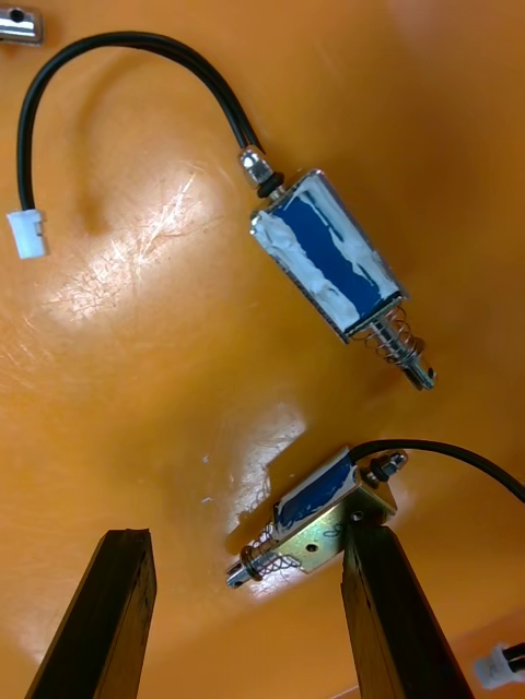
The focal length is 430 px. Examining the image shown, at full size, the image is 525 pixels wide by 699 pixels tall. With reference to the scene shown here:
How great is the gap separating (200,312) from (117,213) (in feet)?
0.091

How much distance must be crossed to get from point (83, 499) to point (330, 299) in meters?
0.088

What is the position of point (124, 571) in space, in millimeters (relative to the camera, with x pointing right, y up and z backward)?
(-26, -48, -87)

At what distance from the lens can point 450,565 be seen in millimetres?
126

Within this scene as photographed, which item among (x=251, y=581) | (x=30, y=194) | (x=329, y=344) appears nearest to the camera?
(x=30, y=194)

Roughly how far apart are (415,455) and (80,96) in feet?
0.373

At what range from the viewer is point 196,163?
88 mm

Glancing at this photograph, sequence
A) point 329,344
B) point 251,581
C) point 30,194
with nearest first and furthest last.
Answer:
point 30,194 → point 329,344 → point 251,581

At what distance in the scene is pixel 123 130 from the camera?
0.086 meters

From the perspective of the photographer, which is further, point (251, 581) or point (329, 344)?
point (251, 581)

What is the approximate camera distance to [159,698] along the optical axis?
0.479 ft

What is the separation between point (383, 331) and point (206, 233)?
0.141ft

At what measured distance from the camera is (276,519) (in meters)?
0.113

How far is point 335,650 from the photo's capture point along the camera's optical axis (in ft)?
0.453

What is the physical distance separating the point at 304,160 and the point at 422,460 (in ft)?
0.266

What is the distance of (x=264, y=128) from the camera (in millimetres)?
86

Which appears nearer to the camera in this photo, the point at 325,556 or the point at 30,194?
the point at 30,194

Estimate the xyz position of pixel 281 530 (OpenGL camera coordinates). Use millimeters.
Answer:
(7, -48, -108)

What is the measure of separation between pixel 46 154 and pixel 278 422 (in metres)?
0.079

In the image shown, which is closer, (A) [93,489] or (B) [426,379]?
(B) [426,379]

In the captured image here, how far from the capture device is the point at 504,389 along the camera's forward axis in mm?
106

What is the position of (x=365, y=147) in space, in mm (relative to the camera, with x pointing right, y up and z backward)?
(23, 39, -87)

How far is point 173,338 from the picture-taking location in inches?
3.98
